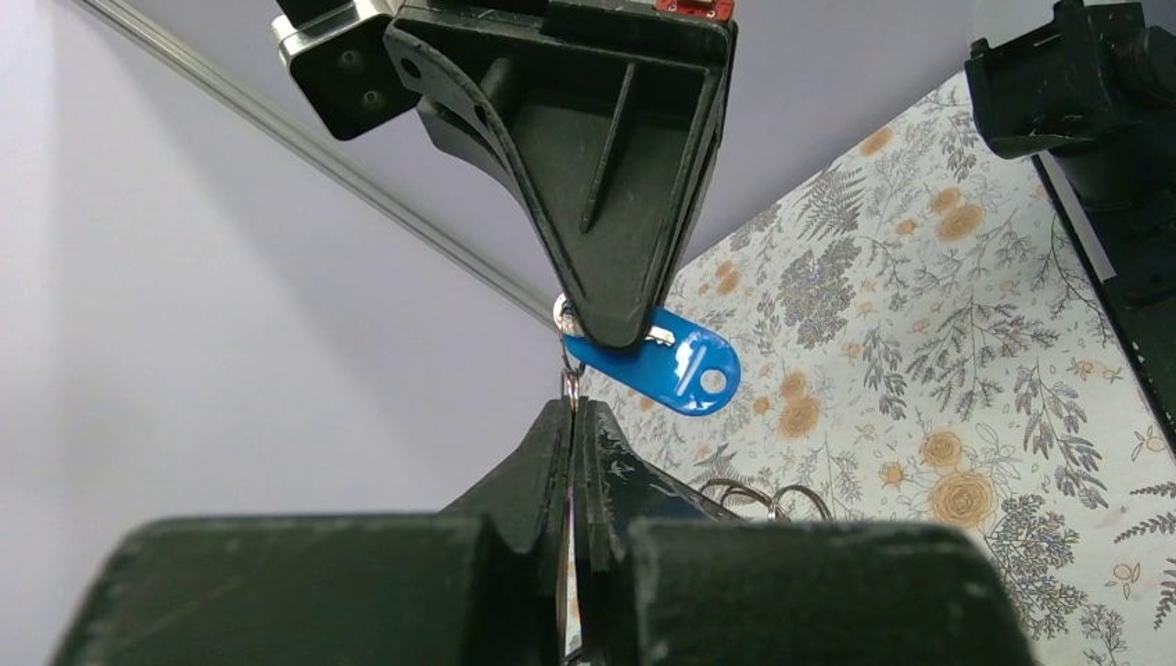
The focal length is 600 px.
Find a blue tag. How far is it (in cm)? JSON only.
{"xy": [673, 368], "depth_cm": 13.8}
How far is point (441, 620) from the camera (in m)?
0.030
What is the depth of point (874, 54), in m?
0.672
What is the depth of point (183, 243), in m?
0.768
